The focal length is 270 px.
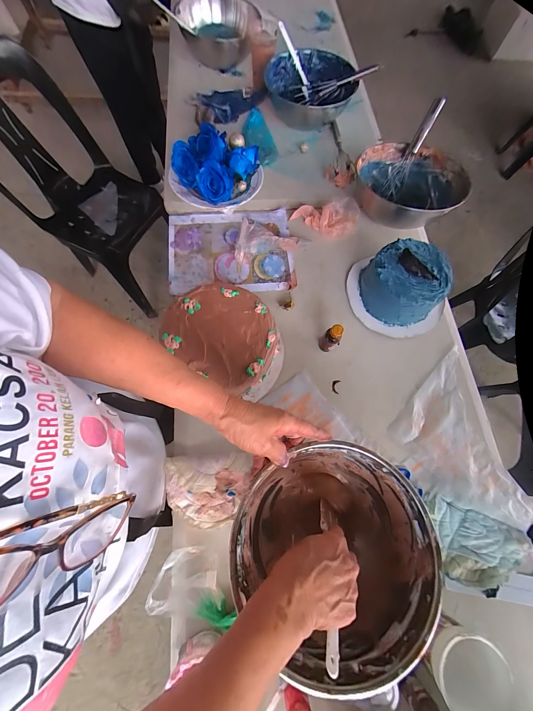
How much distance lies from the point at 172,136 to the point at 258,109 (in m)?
0.268

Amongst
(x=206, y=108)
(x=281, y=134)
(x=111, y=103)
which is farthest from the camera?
(x=111, y=103)

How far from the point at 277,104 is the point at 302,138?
104 millimetres

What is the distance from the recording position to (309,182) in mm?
692

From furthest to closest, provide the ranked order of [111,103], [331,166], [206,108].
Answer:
[111,103] → [206,108] → [331,166]

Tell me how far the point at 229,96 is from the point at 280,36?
7.09 inches

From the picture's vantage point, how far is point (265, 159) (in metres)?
0.711

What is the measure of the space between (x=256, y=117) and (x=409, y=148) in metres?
0.431

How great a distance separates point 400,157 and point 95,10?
3.519ft

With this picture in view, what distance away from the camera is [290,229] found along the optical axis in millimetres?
648

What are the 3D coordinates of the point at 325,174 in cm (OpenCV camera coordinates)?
(14.7, -44.7, 66.6)

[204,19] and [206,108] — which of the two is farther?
[204,19]

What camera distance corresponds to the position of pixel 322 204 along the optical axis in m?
0.648

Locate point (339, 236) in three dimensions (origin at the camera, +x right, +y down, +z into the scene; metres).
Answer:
(0.168, -0.273, 0.618)

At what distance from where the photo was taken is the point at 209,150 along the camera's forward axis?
23.14 inches

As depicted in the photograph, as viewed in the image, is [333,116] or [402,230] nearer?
[402,230]

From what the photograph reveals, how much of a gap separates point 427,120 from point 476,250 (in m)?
1.278

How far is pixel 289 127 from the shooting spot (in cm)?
77.0

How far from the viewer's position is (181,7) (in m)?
0.759

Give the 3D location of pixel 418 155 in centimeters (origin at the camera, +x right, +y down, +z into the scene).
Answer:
(35.7, -47.1, 63.3)

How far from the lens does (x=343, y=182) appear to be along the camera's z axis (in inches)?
25.89

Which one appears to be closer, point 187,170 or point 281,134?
point 187,170

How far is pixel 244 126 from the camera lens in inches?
29.26
